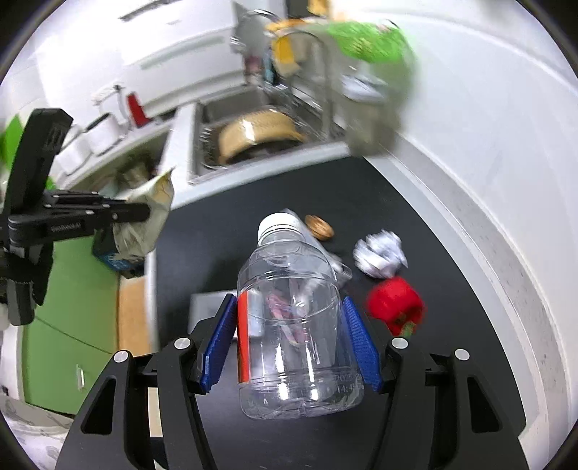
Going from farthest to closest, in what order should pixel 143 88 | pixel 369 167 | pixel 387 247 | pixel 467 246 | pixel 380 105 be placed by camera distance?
1. pixel 143 88
2. pixel 369 167
3. pixel 380 105
4. pixel 467 246
5. pixel 387 247

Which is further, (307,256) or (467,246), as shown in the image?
(467,246)

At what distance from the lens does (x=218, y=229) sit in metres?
0.34

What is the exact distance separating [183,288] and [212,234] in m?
0.10

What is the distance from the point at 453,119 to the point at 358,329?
37.3 centimetres

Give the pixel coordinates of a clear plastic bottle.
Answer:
(293, 325)

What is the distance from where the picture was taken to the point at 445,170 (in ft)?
1.00

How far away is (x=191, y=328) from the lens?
0.25 meters

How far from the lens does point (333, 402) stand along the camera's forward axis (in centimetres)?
7.0

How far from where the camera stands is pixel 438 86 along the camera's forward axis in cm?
23.5

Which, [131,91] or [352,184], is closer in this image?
[352,184]

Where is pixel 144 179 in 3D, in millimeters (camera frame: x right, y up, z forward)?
(-971, 437, 1184)

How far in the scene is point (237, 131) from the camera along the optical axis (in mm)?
423

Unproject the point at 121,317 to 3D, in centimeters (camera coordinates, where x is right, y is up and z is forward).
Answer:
(-114.0, -48.9, 111.1)

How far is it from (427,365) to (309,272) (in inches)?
2.73

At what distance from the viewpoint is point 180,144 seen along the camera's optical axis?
1.851 feet

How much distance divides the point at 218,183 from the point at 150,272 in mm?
217

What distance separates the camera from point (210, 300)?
244 millimetres
